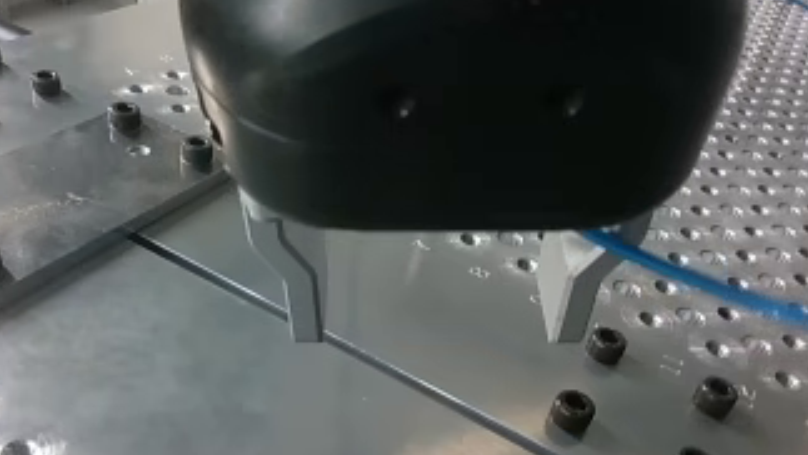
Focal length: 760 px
The bolts is at a depth of 8 in.
